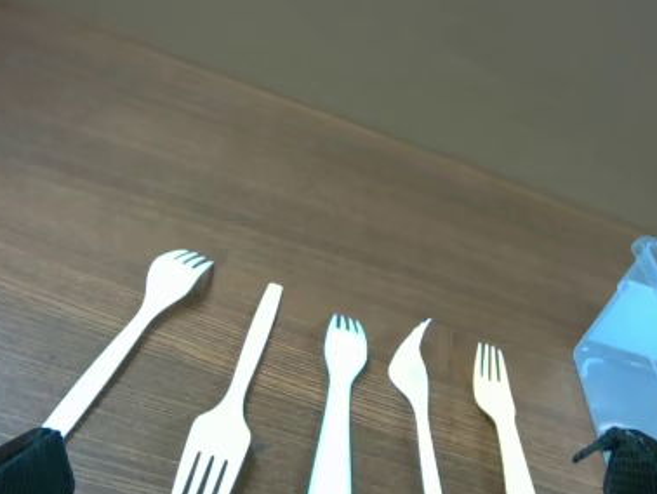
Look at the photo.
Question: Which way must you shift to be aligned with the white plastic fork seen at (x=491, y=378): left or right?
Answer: right

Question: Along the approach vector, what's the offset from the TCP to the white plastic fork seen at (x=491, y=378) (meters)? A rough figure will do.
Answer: 0.22

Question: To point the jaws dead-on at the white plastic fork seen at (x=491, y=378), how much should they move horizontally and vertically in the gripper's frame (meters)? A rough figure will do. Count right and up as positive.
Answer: [0.10, -0.16]

